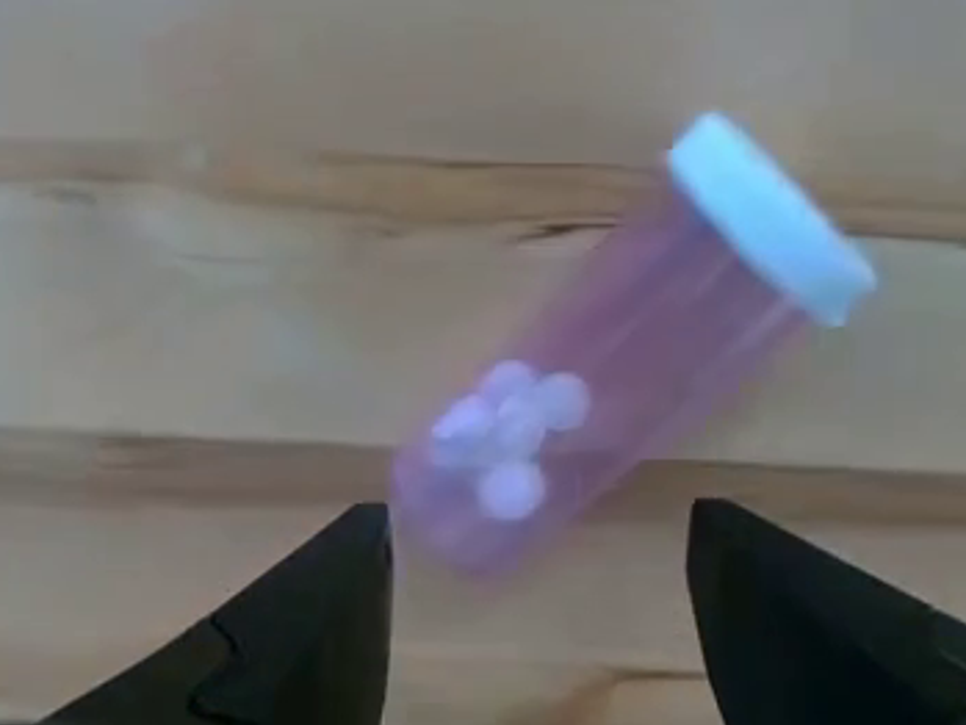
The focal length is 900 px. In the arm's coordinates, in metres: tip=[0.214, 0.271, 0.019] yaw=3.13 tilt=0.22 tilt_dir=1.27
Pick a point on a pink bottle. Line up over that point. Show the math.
Pink bottle: at (632, 358)
Going straight down, the gripper lands at: (550, 409)
Offset right in the picture ≈ 0.011 m
Offset up in the picture ≈ 0.009 m
Picture right, in the arm's axes = (cos(yaw), sin(yaw)) = (cos(3.13), sin(3.13)) = (-1.000, 0.012)
Picture up, in the arm's axes = (-sin(yaw), cos(yaw)) = (-0.012, -1.000)
Move = offset right × picture right + offset up × picture up = 0.011 × (-1.000, 0.012) + 0.009 × (-0.012, -1.000) = (-0.011, -0.009) m
Goal = tip + move = (0.214, 0.271) + (-0.011, -0.009) = (0.203, 0.262) m
Distance to move = √((-0.011)² + (-0.009)²) = 0.014 m
Lined up before moving (within 0.02 m)? 0.014 < 0.02, so yes
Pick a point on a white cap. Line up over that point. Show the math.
White cap: at (773, 214)
Going straight down, the gripper lands at: (550, 409)
Offset right in the picture ≈ 0.026 m
Offset up in the picture ≈ 0.033 m
Picture right, in the arm's axes = (cos(yaw), sin(yaw)) = (cos(3.13), sin(3.13)) = (-1.000, 0.012)
Picture up, in the arm's axes = (-sin(yaw), cos(yaw)) = (-0.012, -1.000)
Move = offset right × picture right + offset up × picture up = 0.026 × (-1.000, 0.012) + 0.033 × (-0.012, -1.000) = (-0.026, -0.033) m
Goal = tip + move = (0.214, 0.271) + (-0.026, -0.033) = (0.188, 0.238) m
Distance to move = √((-0.026)² + (-0.033)²) = 0.042 m
Lined up before moving (within 0.02 m)? 0.042 ≥ 0.02, so no
